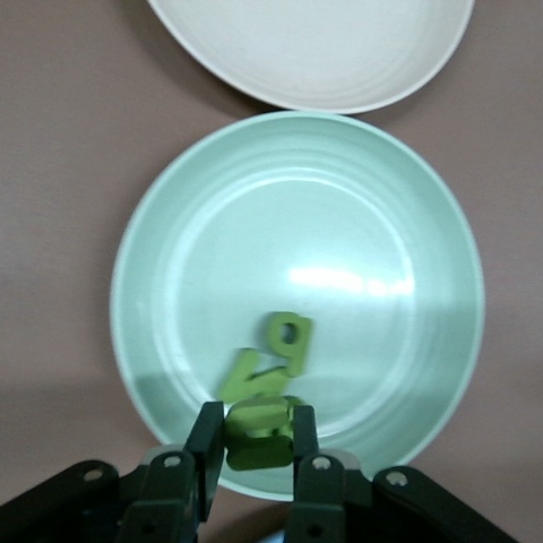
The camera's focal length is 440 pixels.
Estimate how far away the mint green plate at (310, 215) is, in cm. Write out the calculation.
True span ≈ 19.8 cm
Edge pixels: (118, 258), (482, 315)
Span in pixels = √((482 − 118)² + (315 − 258)²) = 368 px
Depth = focal length × true span / span in pixels = 440 × 19.8 / 368 = 23.7 cm
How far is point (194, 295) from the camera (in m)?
0.227
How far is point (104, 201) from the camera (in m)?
0.222
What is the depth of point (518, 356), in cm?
28.7
